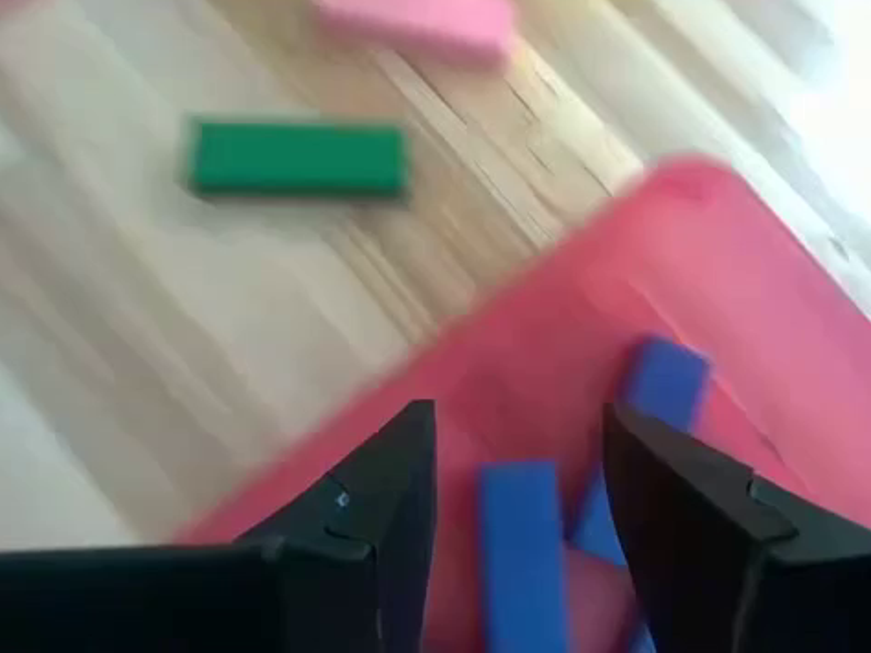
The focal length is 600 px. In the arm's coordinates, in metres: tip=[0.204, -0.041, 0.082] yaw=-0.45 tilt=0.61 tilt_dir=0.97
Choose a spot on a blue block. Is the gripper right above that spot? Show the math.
Blue block: at (522, 526)
Where the gripper would land: (478, 446)
Error right in the image: about 0.012 m
Error up in the image: about -0.024 m
Image right, in the arm's axes = (cos(yaw), sin(yaw)) = (cos(-0.45), sin(-0.45)) = (0.900, -0.435)
Image up, in the arm's axes = (-sin(yaw), cos(yaw)) = (0.435, 0.900)
Move = error right * image right + error up * image up = 0.012 * (0.900, -0.435) + (-0.024) * (0.435, 0.900) = (0.000, -0.027) m
Goal = tip + move = (0.204, -0.041) + (0.000, -0.027) = (0.204, -0.068) m
Distance to move = sqrt(0.000^2 + (-0.027)^2) = 0.027 m
Lined up (within 0.02 m)? 0.027 >= 0.02, so no
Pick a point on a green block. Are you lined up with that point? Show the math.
Green block: at (285, 159)
Where the gripper would land: (478, 446)
Error right in the image: about -0.068 m
Error up in the image: about 0.094 m
Image right, in the arm's axes = (cos(yaw), sin(yaw)) = (cos(-0.45), sin(-0.45)) = (0.900, -0.435)
Image up, in the arm's axes = (-sin(yaw), cos(yaw)) = (0.435, 0.900)
Move = error right * image right + error up * image up = -0.068 * (0.900, -0.435) + 0.094 * (0.435, 0.900) = (-0.020, 0.114) m
Goal = tip + move = (0.204, -0.041) + (-0.020, 0.114) = (0.184, 0.073) m
Distance to move = sqrt((-0.020)^2 + 0.114^2) = 0.116 m
Lined up (within 0.02 m)? 0.116 >= 0.02, so no
